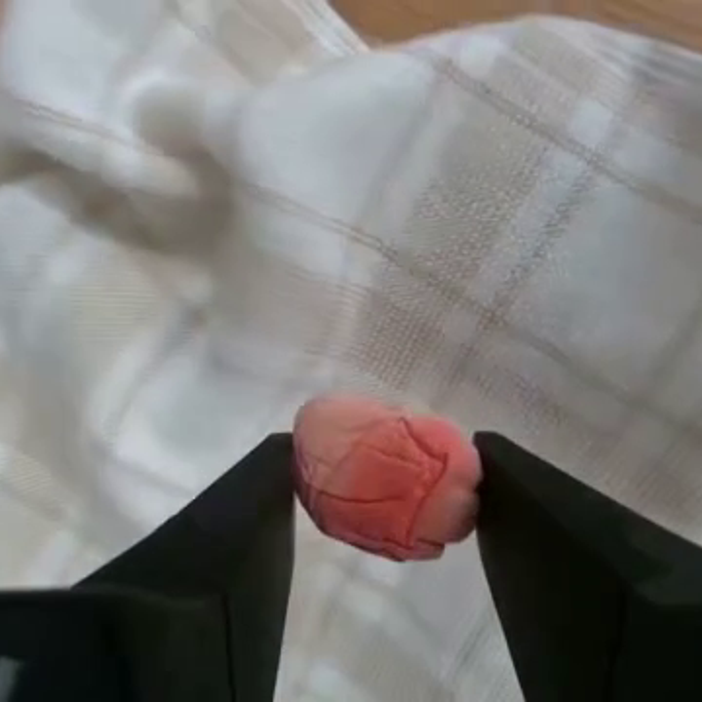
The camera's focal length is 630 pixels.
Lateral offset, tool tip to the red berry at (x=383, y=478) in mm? Centering the tool tip on the red berry at (x=383, y=478) calls for a sideways translation of 3 mm to the left.
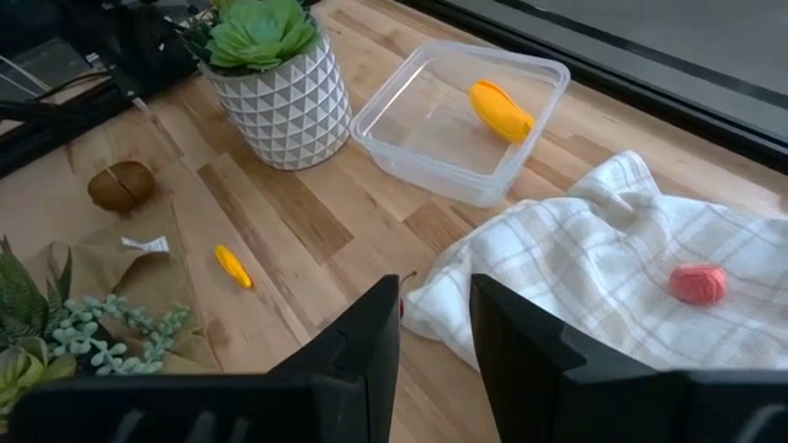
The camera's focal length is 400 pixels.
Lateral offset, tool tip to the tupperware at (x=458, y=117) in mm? Centering the tool tip on the tupperware at (x=458, y=117) calls for a sideways translation of 55 mm to the right.
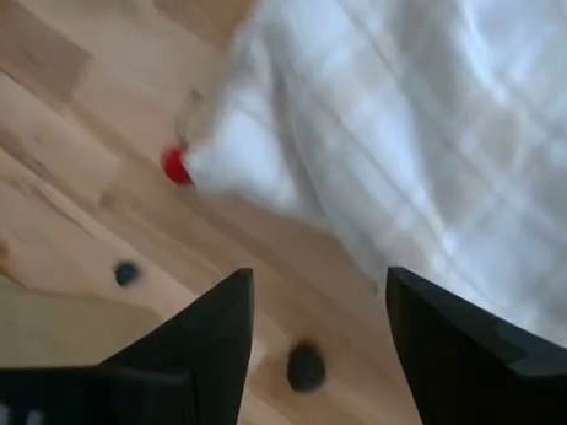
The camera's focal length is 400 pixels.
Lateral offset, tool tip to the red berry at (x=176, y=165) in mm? Centering the tool tip on the red berry at (x=176, y=165) calls for a sideways translation of 73 mm to the left.
